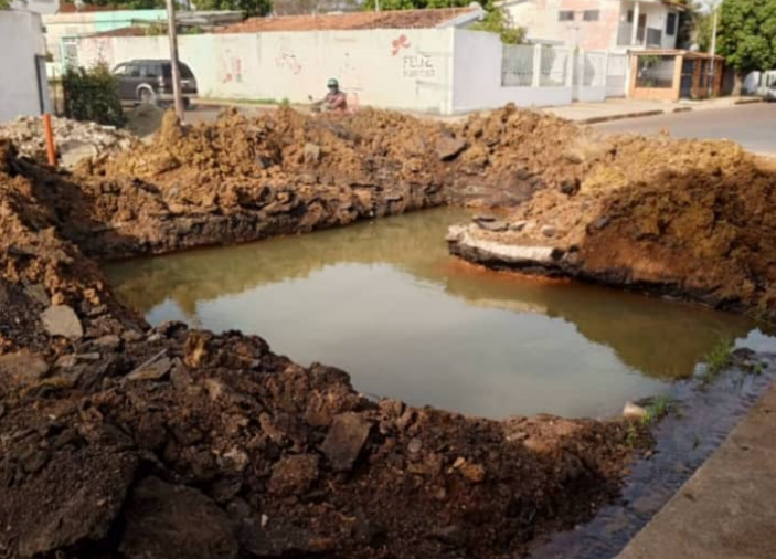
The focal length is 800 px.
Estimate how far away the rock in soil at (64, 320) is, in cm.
618.8
